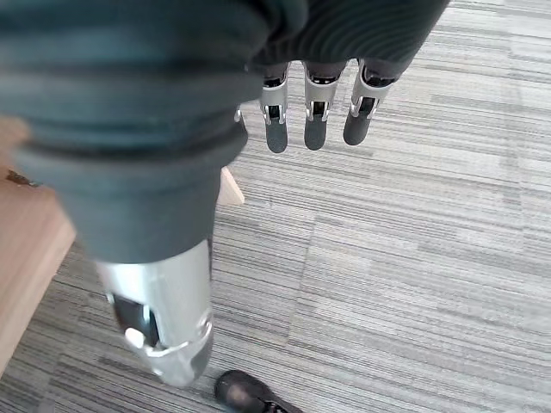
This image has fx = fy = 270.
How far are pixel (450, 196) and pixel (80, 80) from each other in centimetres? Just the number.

64.1

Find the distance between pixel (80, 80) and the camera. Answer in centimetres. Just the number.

4.0

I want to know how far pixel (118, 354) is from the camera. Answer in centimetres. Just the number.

50.1

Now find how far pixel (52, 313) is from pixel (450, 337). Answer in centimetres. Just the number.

73.7

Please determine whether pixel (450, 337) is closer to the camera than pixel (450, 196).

yes

